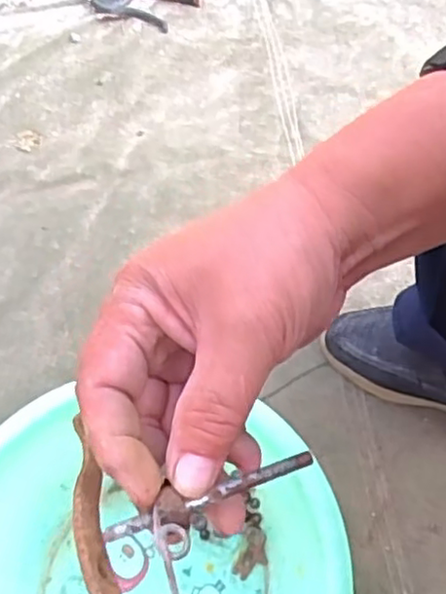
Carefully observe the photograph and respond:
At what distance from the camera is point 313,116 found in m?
0.94

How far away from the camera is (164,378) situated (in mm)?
275

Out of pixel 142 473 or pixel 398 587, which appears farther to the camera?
pixel 398 587

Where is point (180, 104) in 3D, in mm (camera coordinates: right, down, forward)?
(-62, -281, 952)

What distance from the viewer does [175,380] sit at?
0.905ft

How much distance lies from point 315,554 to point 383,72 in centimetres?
68.1

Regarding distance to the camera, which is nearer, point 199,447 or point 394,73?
point 199,447

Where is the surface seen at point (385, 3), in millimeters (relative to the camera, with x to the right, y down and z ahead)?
(260, -471, 1016)

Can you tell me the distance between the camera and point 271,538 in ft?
2.21

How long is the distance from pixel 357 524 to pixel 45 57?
0.79 m

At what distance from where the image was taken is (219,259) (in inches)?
9.50

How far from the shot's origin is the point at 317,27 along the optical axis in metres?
1.02

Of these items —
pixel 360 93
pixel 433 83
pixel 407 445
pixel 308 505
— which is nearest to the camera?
pixel 433 83

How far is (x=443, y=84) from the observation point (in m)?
0.26

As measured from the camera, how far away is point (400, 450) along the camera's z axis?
710 millimetres

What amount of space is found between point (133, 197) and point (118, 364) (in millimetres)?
657

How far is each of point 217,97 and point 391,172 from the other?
752 millimetres

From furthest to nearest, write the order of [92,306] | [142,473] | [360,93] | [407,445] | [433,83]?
[360,93] > [92,306] > [407,445] > [433,83] > [142,473]

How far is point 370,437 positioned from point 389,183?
515 mm

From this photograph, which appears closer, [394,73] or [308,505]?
[308,505]

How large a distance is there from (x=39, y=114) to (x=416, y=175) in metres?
0.81

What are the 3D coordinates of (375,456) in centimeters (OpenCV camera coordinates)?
(16.3, 16.9, 71.2)

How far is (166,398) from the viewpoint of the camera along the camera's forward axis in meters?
0.27
